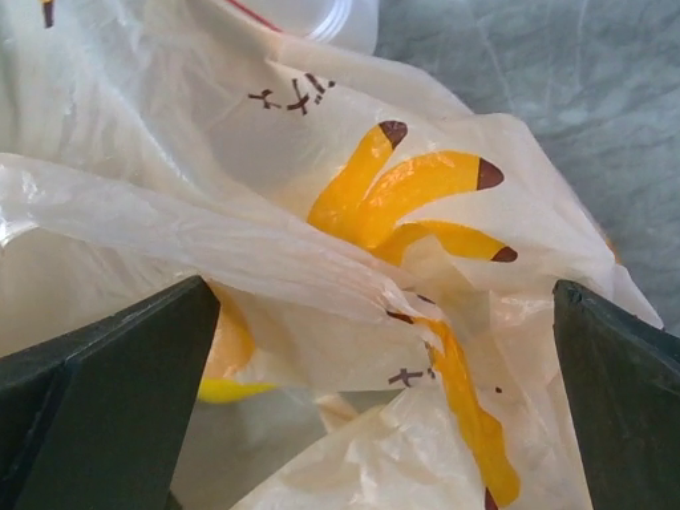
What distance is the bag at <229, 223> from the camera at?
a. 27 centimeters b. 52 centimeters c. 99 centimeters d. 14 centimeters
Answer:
d
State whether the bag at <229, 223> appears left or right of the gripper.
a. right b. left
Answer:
b
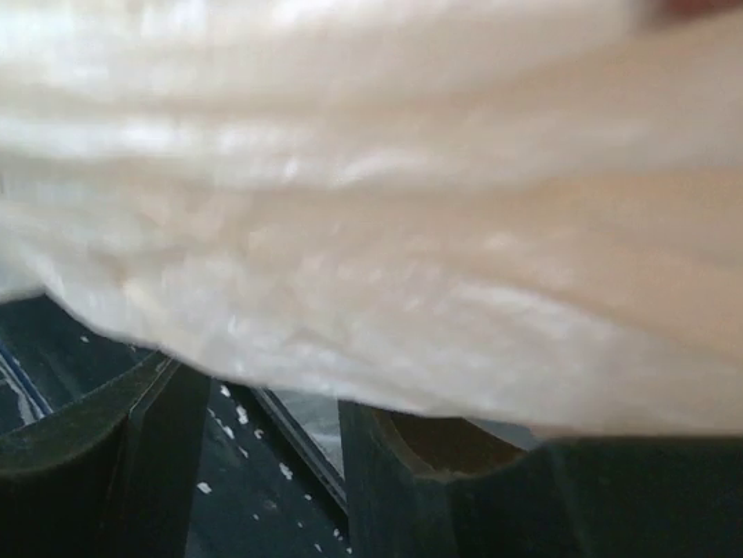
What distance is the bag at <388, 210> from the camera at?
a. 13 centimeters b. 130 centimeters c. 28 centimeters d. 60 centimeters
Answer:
a
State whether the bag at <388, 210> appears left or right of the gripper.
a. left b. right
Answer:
b
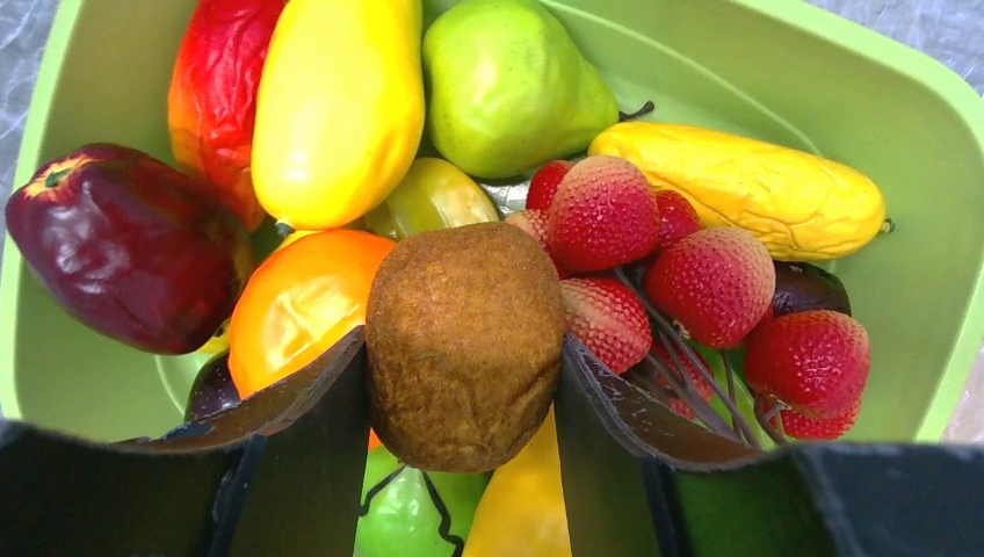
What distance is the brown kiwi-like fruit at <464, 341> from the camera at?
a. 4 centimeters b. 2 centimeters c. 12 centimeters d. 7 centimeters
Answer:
c
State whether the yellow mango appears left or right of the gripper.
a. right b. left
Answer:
b
